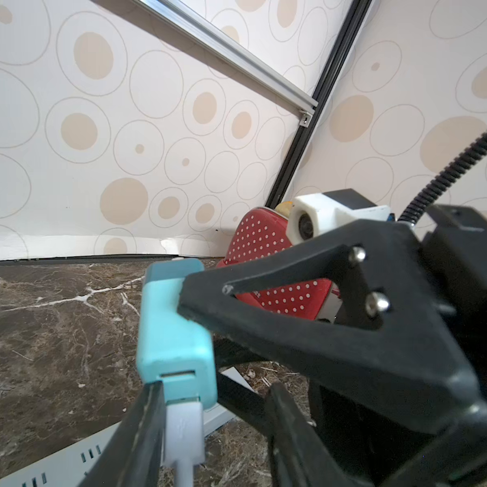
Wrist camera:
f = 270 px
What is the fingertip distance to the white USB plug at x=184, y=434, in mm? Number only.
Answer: 14
